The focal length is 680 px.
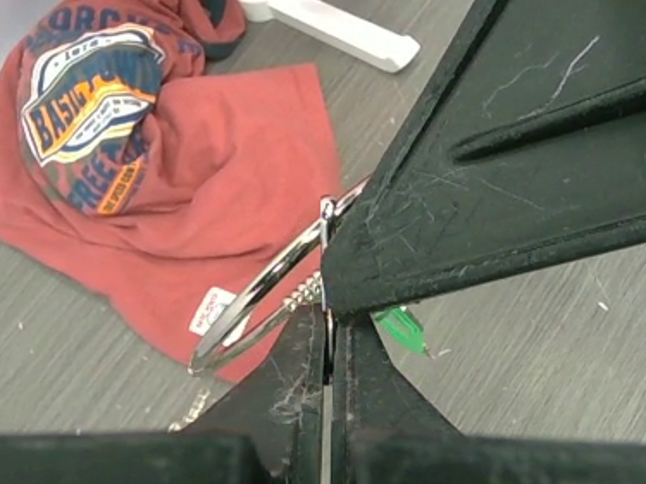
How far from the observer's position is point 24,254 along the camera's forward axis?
0.61 metres

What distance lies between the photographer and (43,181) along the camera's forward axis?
60.4 centimetres

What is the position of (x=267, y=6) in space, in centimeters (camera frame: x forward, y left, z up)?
(66.5, 5.4, 23.2)

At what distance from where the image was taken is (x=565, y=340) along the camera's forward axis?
1.631 ft

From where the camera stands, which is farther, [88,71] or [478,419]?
[88,71]

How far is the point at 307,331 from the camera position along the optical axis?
4.92 inches

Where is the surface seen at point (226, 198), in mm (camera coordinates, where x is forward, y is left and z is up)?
(559, 79, 35)

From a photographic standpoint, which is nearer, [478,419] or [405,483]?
[405,483]

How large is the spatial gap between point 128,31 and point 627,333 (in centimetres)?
47.9

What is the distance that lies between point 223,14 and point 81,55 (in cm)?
14.8

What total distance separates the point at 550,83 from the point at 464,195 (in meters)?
0.02

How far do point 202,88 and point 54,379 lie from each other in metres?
0.28

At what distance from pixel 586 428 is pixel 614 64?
0.41 m

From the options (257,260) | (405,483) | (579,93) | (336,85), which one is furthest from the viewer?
(336,85)

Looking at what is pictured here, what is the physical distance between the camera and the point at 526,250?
116 mm

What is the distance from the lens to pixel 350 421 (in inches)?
3.31

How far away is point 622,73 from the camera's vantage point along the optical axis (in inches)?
4.46

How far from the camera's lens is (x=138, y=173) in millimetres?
552

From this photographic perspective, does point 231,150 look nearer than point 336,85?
Yes

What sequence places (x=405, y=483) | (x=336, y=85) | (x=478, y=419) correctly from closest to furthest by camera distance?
(x=405, y=483) → (x=478, y=419) → (x=336, y=85)

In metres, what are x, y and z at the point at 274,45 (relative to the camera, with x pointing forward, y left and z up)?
(0.665, 0.047, 0.193)

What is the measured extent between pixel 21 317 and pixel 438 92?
554 mm

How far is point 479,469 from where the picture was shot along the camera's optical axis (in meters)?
0.03
